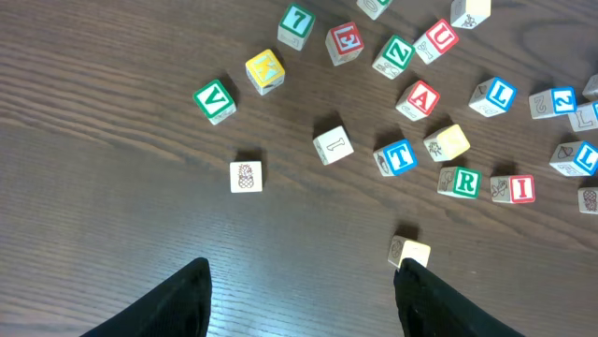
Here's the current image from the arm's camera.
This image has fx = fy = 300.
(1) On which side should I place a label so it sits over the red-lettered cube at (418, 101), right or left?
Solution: right
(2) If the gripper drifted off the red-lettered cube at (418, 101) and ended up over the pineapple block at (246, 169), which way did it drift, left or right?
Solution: left
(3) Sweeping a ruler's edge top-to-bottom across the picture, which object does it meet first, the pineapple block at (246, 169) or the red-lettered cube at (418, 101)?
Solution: the red-lettered cube
